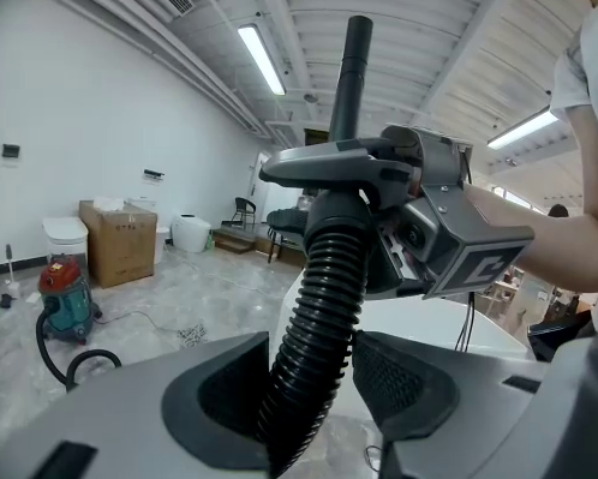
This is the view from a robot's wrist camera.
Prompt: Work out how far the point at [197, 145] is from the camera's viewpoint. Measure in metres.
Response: The camera is 2.65 m from the point at [197, 145].

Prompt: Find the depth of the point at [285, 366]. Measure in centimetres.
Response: Estimated at 8 cm.

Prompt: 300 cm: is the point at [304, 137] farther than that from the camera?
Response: Yes.

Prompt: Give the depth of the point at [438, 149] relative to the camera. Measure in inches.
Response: That's 4 in.

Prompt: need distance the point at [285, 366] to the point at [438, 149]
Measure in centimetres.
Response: Straight line: 17 cm.

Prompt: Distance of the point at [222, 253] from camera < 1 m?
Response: No.

